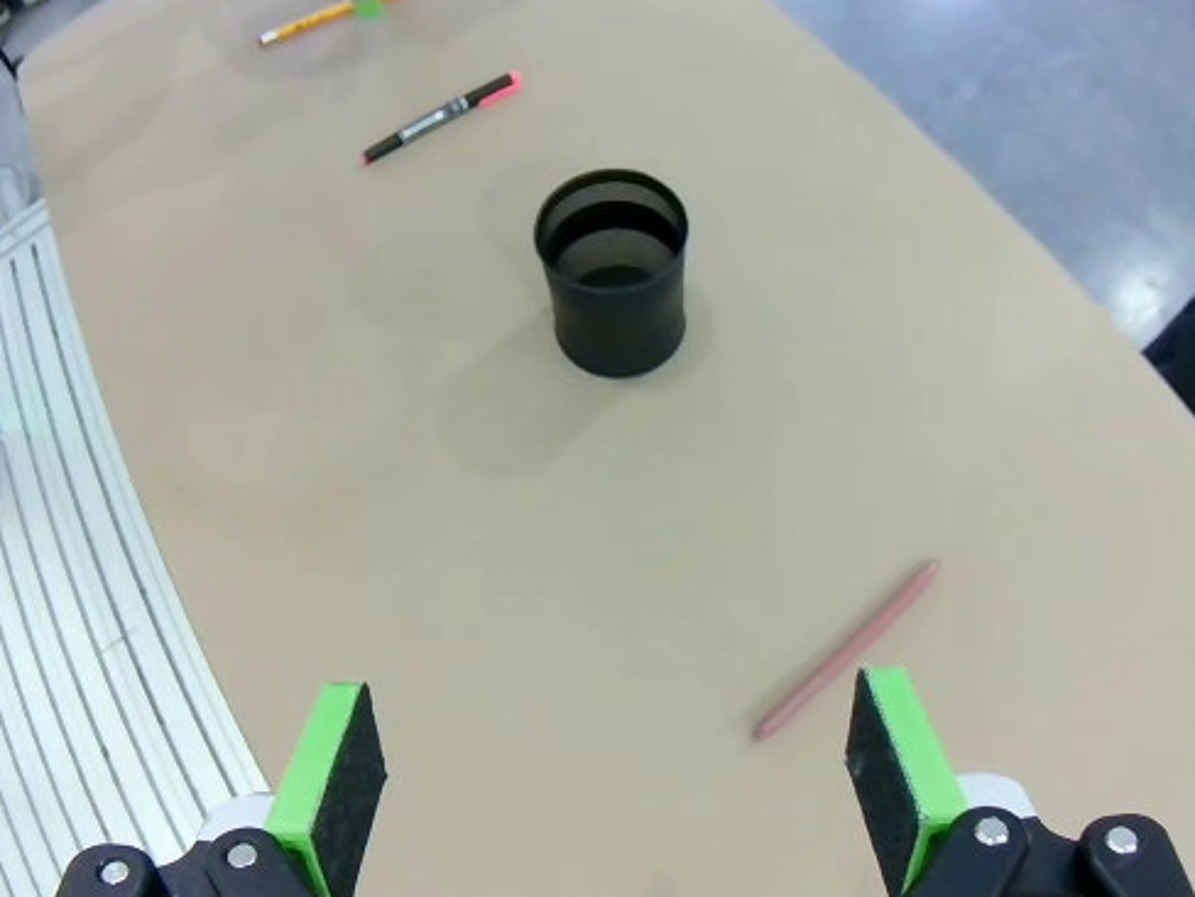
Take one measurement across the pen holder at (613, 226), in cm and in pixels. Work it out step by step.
Real size ~ 12.2 cm
Edge pixels: (610, 170), (610, 376)
Size in the image = 376 - 170 = 206 px
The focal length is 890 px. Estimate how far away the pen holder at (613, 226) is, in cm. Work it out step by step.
Depth = focal length * real size / size in the image = 890 * 12.2 / 206 = 52.7 cm
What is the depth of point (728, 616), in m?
0.477
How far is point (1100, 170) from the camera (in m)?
1.750
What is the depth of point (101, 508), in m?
0.675
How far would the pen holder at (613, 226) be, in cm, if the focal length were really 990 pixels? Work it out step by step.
Depth = focal length * real size / size in the image = 990 * 12.2 / 206 = 58.6 cm
